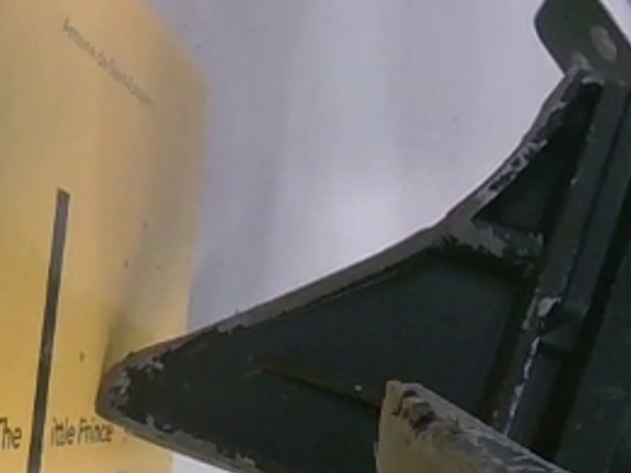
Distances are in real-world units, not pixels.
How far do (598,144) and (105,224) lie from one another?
0.337 ft

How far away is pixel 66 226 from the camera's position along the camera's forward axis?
20.5cm

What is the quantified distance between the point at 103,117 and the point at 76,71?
0.018 meters

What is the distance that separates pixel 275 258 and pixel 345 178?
55 millimetres

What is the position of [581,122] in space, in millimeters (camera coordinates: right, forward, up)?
(53, 230, 23)

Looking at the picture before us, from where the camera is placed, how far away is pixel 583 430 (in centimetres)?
21.6

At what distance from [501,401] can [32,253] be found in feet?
0.319

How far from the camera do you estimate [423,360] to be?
0.224m

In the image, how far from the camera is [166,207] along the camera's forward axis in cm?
27.3

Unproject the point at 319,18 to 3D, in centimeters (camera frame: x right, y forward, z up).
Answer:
(-0.1, 36.9, 7.5)

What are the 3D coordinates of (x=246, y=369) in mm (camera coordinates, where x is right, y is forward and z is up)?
(-16, 224, -29)

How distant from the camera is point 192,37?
0.998 ft

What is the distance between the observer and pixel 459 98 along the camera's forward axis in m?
0.473

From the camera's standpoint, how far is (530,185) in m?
0.230

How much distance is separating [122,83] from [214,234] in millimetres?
87

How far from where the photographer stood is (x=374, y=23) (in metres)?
0.404

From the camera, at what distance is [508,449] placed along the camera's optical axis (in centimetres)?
12.0
